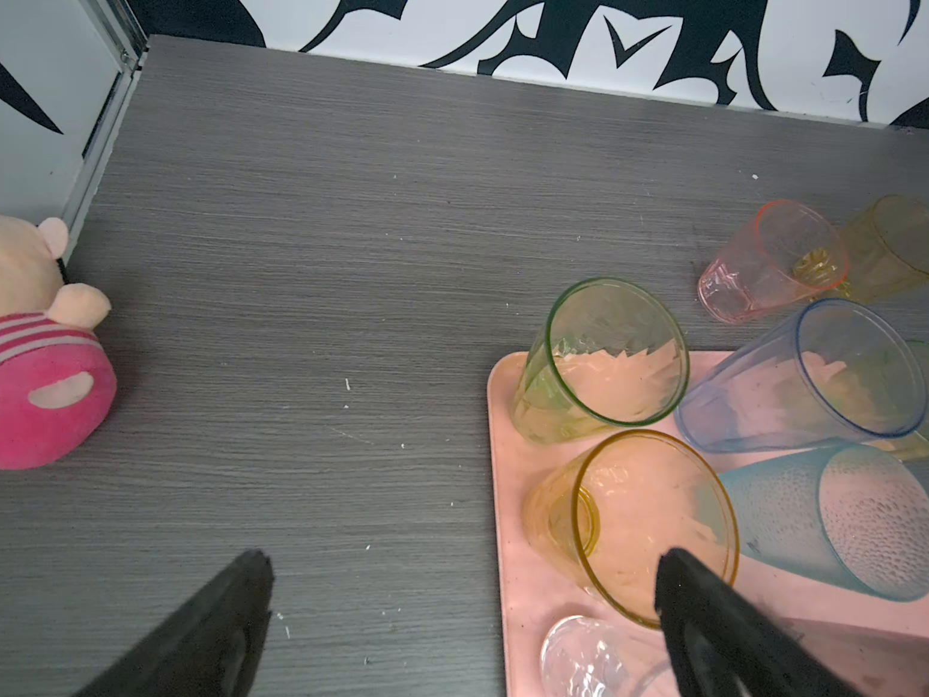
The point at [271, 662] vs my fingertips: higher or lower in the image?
In the image, the point at [271, 662] appears lower than the fingertips.

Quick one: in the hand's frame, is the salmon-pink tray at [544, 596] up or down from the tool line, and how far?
Go 20.2 cm down.

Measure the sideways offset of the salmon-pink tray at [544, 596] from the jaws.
6.6 cm right, roughly.

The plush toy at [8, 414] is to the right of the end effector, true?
No

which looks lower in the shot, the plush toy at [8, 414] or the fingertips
The fingertips are lower in the shot.

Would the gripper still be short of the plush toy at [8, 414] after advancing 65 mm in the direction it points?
Yes

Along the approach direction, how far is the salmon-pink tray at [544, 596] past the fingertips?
Around 12.7 cm to go.

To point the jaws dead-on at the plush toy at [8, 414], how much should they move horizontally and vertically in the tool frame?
You'd move 26.7 cm left and 5.4 cm down.

